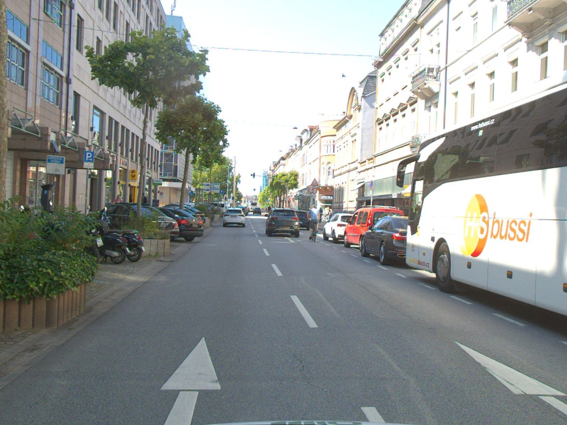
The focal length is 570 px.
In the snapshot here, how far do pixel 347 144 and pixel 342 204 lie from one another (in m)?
7.24

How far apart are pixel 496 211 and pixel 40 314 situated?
722 cm

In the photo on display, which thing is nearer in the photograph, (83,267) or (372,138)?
(83,267)

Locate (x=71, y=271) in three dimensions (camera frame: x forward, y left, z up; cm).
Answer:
(738, 273, -73)

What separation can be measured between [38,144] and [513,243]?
20347 millimetres

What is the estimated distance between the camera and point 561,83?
321 inches

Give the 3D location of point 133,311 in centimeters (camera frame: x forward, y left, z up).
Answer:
(866, 226, -142)

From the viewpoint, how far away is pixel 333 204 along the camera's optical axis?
76798 mm

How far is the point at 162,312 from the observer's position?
8623 millimetres

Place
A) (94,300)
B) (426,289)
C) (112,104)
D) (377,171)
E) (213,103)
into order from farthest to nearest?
(377,171)
(112,104)
(213,103)
(426,289)
(94,300)

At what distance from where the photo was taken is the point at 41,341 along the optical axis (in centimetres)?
674

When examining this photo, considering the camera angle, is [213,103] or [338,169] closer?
[213,103]

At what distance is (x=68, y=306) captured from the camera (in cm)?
781

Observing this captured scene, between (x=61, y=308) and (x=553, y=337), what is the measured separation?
6484 millimetres

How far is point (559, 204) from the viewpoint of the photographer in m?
7.82

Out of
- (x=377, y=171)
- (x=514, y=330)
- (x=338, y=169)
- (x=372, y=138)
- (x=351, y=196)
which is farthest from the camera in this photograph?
(x=338, y=169)

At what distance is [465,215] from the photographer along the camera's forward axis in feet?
36.0

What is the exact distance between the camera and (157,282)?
12001 millimetres

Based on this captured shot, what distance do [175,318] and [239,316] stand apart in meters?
0.91

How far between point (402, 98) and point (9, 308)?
134ft

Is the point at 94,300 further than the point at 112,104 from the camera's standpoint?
No

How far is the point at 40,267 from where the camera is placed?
7.06m

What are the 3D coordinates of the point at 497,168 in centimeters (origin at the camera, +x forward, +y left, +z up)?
(956, -358, 70)
